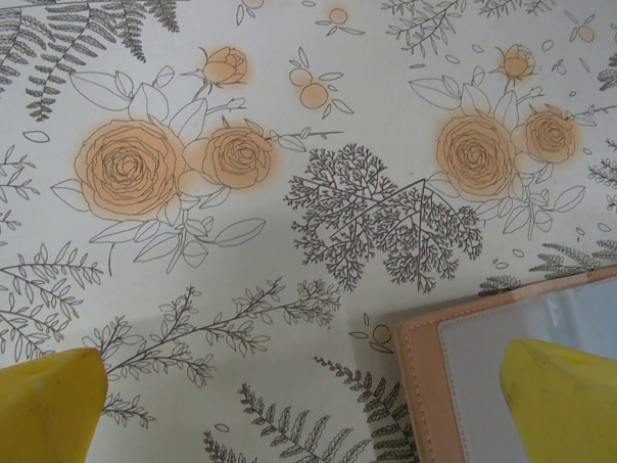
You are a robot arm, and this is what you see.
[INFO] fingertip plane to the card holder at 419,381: 0.04 m
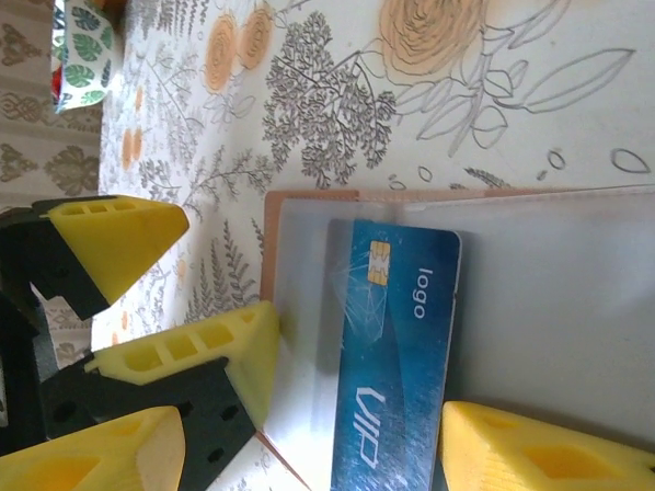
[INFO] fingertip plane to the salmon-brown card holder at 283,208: 0.10 m
